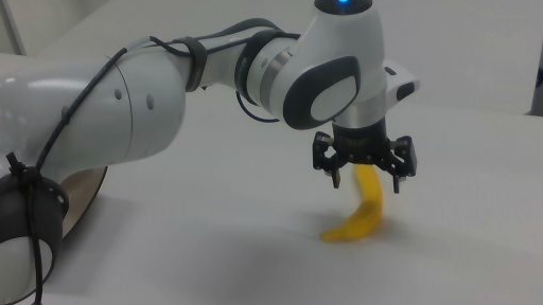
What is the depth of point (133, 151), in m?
0.609
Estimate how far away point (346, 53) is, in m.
0.757
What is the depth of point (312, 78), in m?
0.735
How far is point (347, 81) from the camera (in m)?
0.753
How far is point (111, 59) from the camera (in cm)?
60.8
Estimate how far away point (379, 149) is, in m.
0.915
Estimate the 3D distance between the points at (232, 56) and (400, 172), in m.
0.321
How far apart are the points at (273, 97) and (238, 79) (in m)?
0.069
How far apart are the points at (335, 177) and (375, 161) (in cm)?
8.4
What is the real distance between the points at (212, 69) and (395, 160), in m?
0.329
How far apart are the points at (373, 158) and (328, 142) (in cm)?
7.0
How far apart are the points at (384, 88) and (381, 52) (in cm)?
6.0
